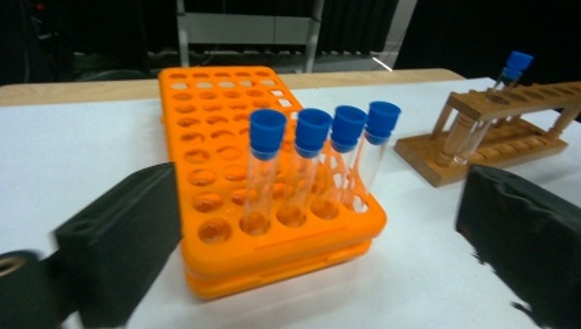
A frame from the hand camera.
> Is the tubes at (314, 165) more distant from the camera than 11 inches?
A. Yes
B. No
B
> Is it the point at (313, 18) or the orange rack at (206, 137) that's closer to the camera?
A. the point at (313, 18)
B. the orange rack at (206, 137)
B
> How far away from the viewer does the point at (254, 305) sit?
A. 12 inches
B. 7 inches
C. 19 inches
B
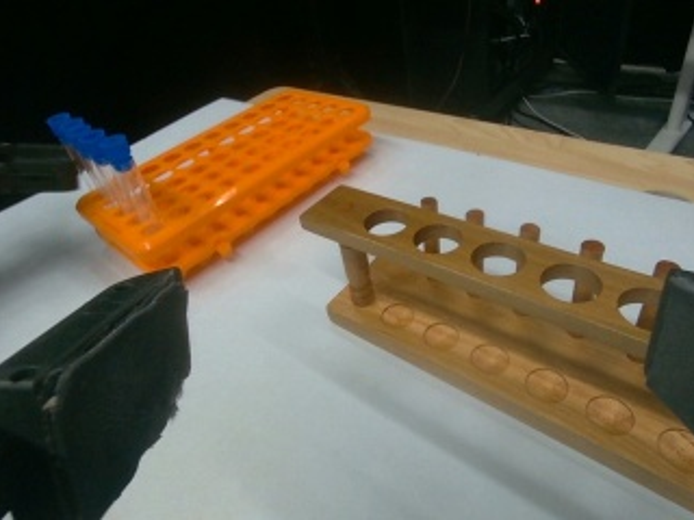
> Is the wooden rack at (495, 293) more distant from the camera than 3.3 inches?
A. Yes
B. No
A
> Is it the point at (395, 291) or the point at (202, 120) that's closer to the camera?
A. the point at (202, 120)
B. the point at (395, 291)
B
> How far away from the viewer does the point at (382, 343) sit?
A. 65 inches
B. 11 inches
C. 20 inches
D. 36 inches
B
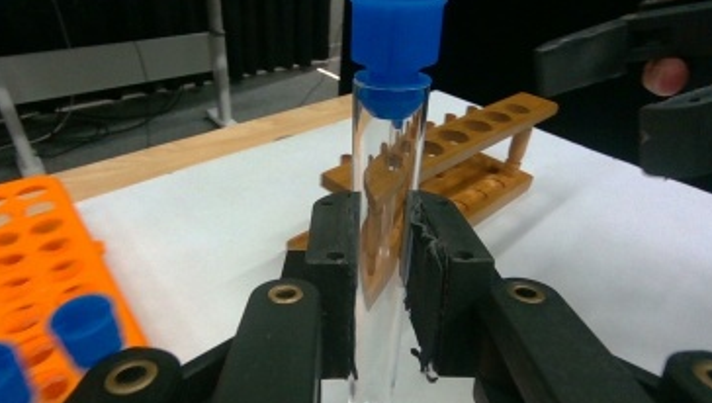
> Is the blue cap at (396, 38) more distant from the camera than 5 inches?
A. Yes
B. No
B
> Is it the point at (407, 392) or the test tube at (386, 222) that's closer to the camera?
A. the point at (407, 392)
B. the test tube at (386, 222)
B
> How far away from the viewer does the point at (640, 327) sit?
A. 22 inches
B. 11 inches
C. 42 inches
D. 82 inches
B
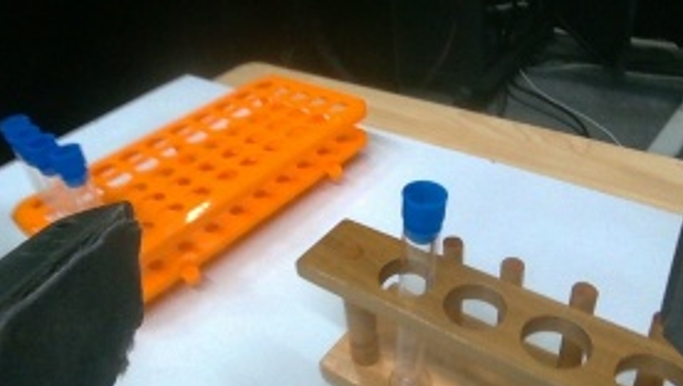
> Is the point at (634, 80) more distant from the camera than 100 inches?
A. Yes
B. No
B
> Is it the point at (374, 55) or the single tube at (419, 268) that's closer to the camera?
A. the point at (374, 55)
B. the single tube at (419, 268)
B
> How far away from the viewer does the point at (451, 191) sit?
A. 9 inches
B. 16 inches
B
